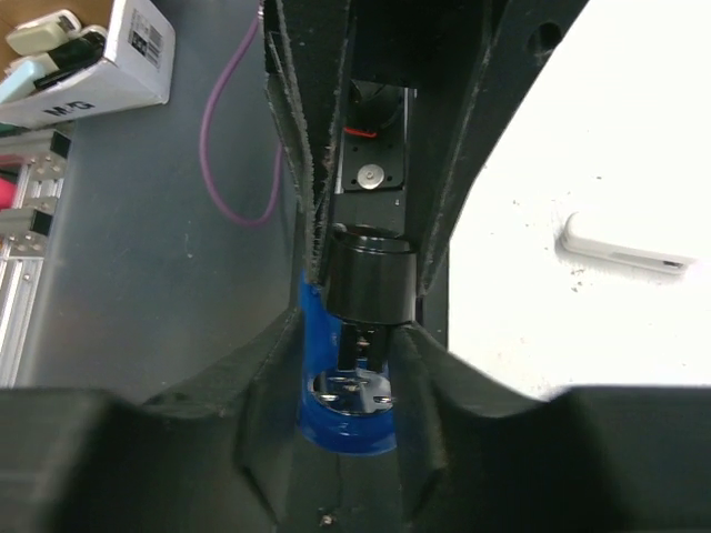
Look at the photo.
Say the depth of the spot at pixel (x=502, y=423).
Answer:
The spot at pixel (x=502, y=423) has a depth from the camera of 4.4 cm.
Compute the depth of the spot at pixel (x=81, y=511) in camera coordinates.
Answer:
From the viewpoint of this photo, the spot at pixel (x=81, y=511) is 3.3 cm away.
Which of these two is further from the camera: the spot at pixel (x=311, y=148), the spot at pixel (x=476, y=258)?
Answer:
In terms of distance to the camera, between the spot at pixel (x=311, y=148) and the spot at pixel (x=476, y=258) the larger belongs to the spot at pixel (x=476, y=258).
